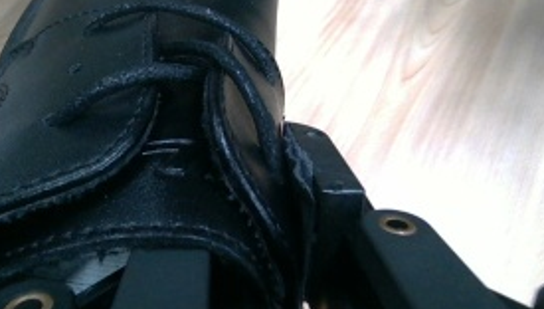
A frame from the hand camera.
How far is the spot at pixel [93, 250] from me, looking through this camera? (Unit: mm) A rough figure will do. Write numbers in words.
=> sixty-five millimetres
Which is closer: the spot at pixel [264, 199], the spot at pixel [388, 36]?
=> the spot at pixel [264, 199]
what depth is the spot at pixel [32, 115] at
(Unit: mm) A rough figure will do. Write numbers in words.
=> seventy-six millimetres
how far is it the spot at pixel [264, 199] to the spot at pixel [32, 115]
(Unit: mm) A rough figure will do. Write numbers in words.
=> forty-six millimetres
What's the depth of the spot at pixel [52, 183] in this frame? (Unit: mm) A rough figure will do. Write numbers in words.
=> sixty-four millimetres
What's the 3D distance the spot at pixel [93, 250] to the spot at pixel [345, 151]? (Unit: mm) A rough figure will do. Write numbers in words.
=> one hundred eighty-four millimetres
Does the spot at pixel [479, 78] appear closer to the camera than the spot at pixel [345, 151] in this picture? (yes/no)
=> no
